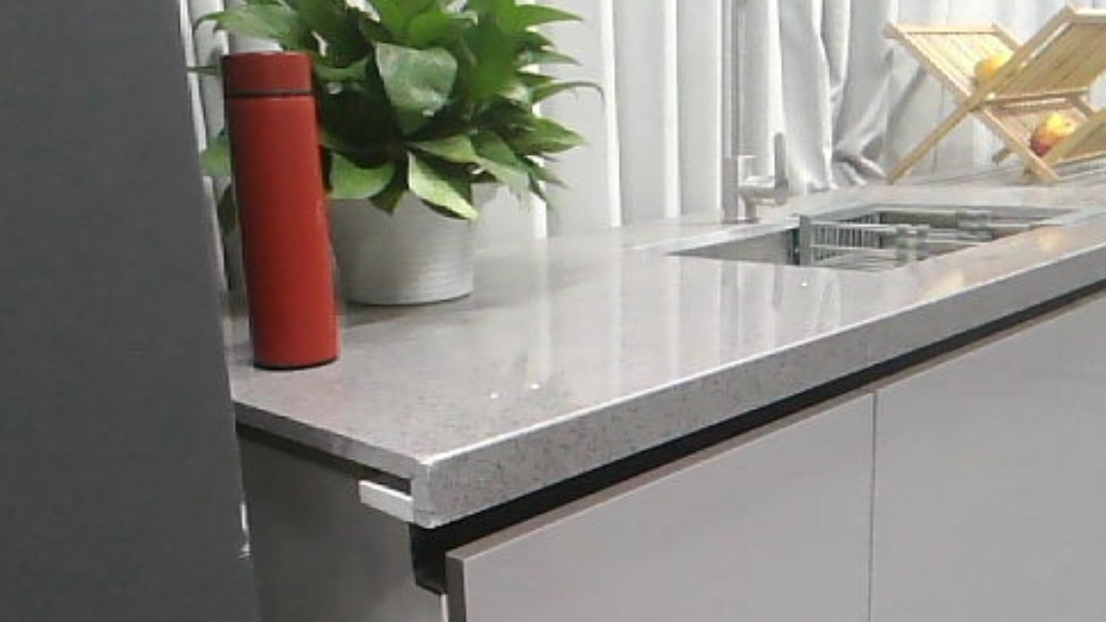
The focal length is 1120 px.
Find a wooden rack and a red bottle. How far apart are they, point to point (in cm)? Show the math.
Wooden rack: pixel (1040, 76), depth ≈ 217.8 cm
Red bottle: pixel (279, 206), depth ≈ 85.6 cm
Difference in the image plane ≈ 127.5 cm
Depth difference = 217.8 - 85.6 = 132.2 cm
Total distance = √(difference in the image plane² + depth difference²) = √(127.5² + 132.2²) = 183.7 cm
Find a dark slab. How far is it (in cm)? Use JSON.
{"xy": [3, 456], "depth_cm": 44.5}
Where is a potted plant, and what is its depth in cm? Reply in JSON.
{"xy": [401, 115], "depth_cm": 101.4}
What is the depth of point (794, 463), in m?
0.93
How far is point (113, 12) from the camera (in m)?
0.44
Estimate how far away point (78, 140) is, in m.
0.44
